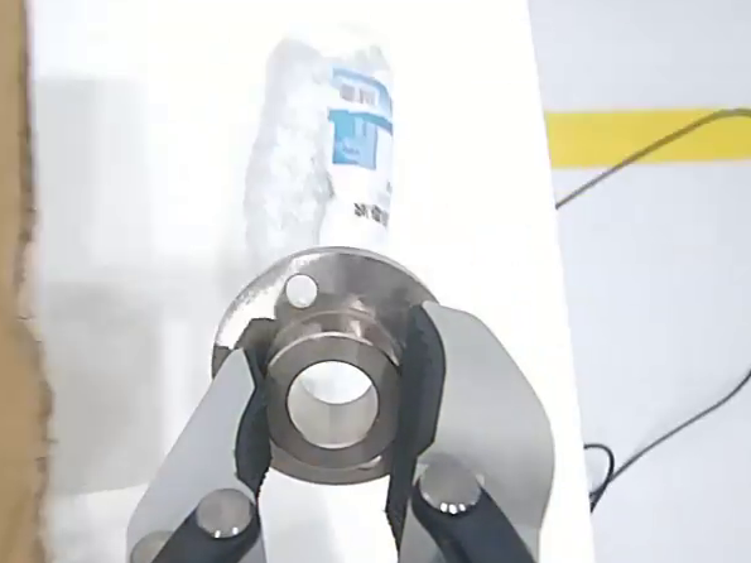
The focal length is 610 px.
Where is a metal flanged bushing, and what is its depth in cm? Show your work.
Location: (322, 318)
Edges: (284, 472), (340, 248)
Size in pixels = sqrt((340 - 284)**2 + (472 - 248)**2) = 231 px
Actual size ~ 5.0 cm
Depth = focal length * actual size / size in pixels = 610 * 5.0 / 231 = 13.2 cm
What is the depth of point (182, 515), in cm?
8.8
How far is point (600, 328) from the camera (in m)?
1.026
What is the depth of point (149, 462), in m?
0.333
